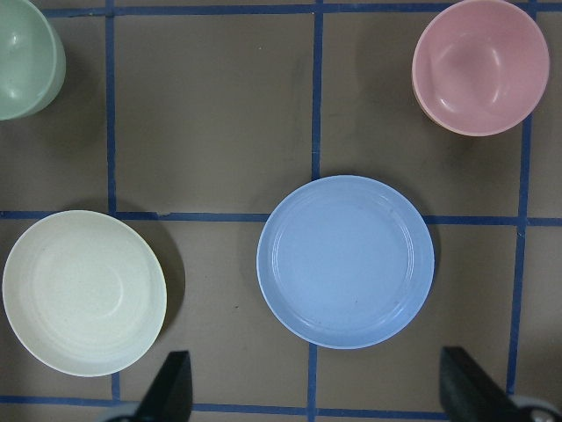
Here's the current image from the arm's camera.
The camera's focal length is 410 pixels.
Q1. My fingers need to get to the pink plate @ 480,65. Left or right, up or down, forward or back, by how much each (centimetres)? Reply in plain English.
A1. About 20.8 centimetres to the right, 18.6 centimetres up and 31.8 centimetres forward.

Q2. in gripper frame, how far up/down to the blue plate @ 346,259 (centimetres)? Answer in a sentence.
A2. The TCP, moving up or down in the gripper's frame to center on the blue plate @ 346,259, needs to go 3.6 centimetres down.

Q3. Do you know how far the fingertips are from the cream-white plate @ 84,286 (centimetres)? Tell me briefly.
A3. 42.6 centimetres away.

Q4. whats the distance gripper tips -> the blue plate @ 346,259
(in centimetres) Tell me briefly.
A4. My estimate: 33.3 centimetres.

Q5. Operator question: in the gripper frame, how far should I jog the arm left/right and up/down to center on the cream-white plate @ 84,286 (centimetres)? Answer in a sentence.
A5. To line the gripper up with the cream-white plate @ 84,286 in its own frame, it should move 25.6 centimetres to the left and 7.2 centimetres down.

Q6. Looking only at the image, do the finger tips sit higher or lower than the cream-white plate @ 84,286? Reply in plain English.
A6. The finger tips are lower in the image.

